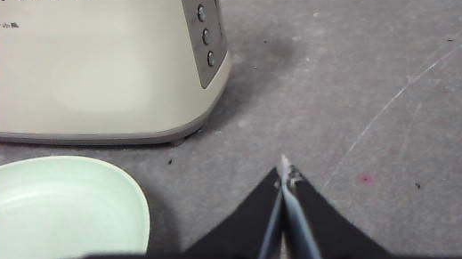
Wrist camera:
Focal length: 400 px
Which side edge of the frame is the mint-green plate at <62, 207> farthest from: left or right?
Right
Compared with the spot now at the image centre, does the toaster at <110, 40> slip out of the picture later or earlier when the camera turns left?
Later
